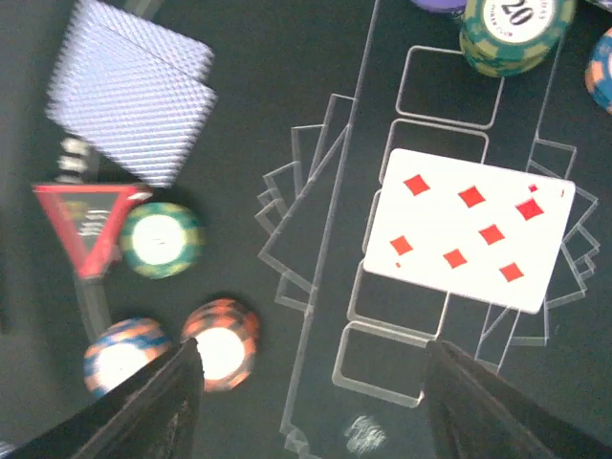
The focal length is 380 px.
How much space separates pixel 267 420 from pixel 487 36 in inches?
8.53

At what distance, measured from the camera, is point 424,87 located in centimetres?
18.0

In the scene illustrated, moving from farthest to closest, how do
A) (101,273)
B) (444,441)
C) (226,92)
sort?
(101,273) > (226,92) > (444,441)

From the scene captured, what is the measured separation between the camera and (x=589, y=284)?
0.17 m

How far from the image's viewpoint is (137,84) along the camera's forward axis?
8.26 inches

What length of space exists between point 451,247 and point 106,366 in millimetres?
196

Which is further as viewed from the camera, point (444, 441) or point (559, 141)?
point (559, 141)

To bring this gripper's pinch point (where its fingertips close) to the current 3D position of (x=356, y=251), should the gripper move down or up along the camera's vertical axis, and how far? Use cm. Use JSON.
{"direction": "up", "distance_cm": 2.3}

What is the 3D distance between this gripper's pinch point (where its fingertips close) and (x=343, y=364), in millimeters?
110

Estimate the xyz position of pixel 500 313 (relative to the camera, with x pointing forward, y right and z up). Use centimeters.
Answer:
(18.0, 9.6, -4.0)

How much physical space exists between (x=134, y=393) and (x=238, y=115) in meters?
0.16

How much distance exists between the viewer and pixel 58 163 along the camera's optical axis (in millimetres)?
225

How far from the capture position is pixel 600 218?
16.9 centimetres

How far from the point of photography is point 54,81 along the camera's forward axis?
0.727 feet

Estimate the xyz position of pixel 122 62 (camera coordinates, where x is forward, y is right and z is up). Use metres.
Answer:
(0.211, -0.102, 0.096)

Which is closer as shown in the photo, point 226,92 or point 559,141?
point 559,141

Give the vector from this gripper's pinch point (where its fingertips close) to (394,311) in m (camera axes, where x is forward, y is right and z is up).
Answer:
(0.095, 0.044, -0.008)

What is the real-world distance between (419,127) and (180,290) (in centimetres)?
15.6

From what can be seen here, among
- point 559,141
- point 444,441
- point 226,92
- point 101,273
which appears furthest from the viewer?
point 101,273

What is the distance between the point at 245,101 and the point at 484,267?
147 mm

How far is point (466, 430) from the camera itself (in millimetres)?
74

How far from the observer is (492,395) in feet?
0.21

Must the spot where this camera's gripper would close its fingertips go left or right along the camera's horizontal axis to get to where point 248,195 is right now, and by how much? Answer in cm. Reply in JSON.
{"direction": "left", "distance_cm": 3.2}

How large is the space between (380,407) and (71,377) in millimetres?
191

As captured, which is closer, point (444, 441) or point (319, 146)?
point (444, 441)

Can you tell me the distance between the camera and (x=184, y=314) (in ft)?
0.70

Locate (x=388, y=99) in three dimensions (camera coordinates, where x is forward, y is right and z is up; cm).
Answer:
(18.4, 4.3, 6.4)
